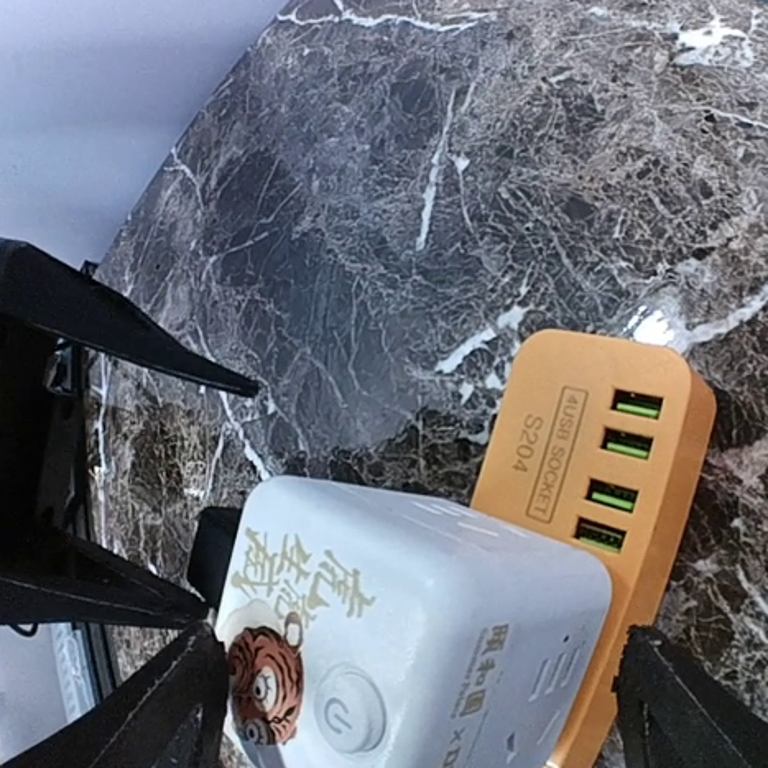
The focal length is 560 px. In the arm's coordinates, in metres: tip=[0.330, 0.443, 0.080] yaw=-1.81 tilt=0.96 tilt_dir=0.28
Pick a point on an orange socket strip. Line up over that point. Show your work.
Orange socket strip: at (606, 418)
Going straight down, the gripper lands at: (425, 661)
Gap right in the picture ≈ 0.025 m
Gap up in the picture ≈ 0.051 m
Picture right, in the arm's axes = (cos(yaw), sin(yaw)) = (cos(-1.81), sin(-1.81)) = (-0.237, -0.972)
Picture up, in the arm's axes = (-sin(yaw), cos(yaw)) = (0.972, -0.237)
Move = gap right × picture right + gap up × picture up = 0.025 × (-0.237, -0.972) + 0.051 × (0.972, -0.237) = (0.044, -0.036) m
Goal = tip + move = (0.330, 0.443) + (0.044, -0.036) = (0.374, 0.407) m
Length of the move = √(0.044² + (-0.036)²) = 0.057 m
Lined up already (within 0.02 m)? 0.057 ≥ 0.02, so no
